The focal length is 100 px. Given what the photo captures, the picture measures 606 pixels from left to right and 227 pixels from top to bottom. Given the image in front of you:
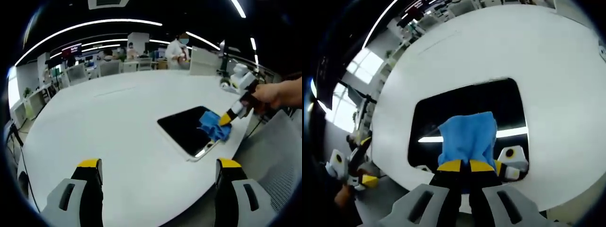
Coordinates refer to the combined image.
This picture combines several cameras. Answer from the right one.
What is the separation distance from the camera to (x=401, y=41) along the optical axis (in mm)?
3660

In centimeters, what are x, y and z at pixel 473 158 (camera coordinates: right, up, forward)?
(1.5, -4.7, 10.2)

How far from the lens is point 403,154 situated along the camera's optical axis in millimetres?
210

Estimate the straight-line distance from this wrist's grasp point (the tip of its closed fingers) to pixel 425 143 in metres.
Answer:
0.095

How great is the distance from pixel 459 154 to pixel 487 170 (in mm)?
36

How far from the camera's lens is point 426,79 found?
277mm

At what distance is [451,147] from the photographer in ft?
0.373

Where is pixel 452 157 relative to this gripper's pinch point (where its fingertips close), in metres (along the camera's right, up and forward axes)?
(-0.019, 0.007, -0.019)

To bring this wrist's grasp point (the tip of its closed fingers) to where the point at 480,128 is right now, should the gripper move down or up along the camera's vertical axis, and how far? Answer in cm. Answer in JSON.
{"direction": "up", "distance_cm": 4.0}

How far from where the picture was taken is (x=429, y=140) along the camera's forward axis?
0.180 meters

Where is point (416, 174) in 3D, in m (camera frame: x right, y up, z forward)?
(-0.091, -0.124, 0.169)

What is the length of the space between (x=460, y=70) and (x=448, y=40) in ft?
0.865

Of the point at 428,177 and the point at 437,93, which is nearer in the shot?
the point at 428,177

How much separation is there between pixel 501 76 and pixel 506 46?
4.25 inches

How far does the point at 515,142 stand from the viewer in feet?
0.363

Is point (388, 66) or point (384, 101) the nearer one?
point (384, 101)

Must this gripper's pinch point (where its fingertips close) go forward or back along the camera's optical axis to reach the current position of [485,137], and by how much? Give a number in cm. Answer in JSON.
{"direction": "back", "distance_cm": 1.9}

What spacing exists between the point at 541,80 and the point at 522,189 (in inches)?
6.71

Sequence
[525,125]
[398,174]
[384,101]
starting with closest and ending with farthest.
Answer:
[525,125] → [398,174] → [384,101]

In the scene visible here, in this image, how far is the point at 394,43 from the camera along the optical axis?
3444 mm

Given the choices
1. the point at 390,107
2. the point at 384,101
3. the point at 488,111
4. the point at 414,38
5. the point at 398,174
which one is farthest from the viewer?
the point at 414,38

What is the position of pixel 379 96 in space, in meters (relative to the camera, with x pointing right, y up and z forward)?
(-0.657, 0.152, 0.610)

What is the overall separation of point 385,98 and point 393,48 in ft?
18.204

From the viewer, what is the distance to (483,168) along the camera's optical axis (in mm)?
85

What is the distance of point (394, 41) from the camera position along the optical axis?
340.6 cm

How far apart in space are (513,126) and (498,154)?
1.65 inches

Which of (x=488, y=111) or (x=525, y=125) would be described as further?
(x=488, y=111)
